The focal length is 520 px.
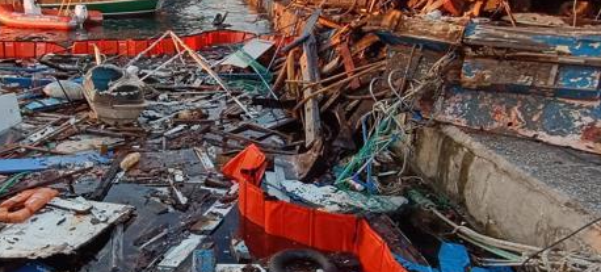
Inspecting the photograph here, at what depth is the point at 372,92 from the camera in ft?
34.4

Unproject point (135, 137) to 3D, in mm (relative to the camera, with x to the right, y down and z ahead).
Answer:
(-3982, 27, 11983)

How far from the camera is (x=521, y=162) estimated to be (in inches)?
279

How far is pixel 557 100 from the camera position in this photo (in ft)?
25.4

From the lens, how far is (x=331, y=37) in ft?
43.8

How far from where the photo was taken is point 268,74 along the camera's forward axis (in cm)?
1544

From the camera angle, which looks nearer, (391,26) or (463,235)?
(463,235)

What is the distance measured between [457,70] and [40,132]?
30.8ft

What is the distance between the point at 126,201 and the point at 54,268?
2317mm

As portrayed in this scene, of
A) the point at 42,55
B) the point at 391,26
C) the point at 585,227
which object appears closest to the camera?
the point at 585,227

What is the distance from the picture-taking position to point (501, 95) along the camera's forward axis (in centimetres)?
810

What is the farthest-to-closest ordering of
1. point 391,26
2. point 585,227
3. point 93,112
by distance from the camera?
point 93,112 > point 391,26 > point 585,227

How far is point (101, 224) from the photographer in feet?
25.2

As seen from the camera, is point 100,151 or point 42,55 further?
point 42,55

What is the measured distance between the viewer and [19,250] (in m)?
6.73

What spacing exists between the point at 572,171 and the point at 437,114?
2.22 meters

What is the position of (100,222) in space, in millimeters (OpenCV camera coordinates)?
(-3161, 1367, 7708)

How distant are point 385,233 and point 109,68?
29.7 feet

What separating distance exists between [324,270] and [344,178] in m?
2.57

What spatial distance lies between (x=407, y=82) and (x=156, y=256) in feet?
16.8

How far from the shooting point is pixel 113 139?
1182 cm

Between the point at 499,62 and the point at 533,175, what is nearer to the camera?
the point at 533,175

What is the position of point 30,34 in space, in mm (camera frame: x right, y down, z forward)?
(-14834, -5610, 26574)
